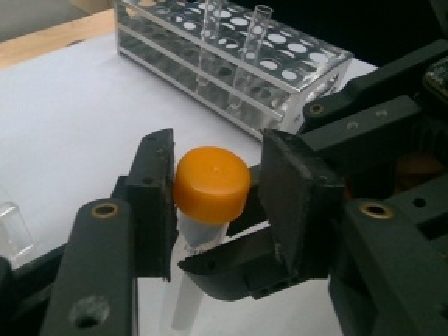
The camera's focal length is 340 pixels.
will need to grip the orange cap at (x=212, y=179), how wide is it
[centimetres] Number only. Answer: 2.0
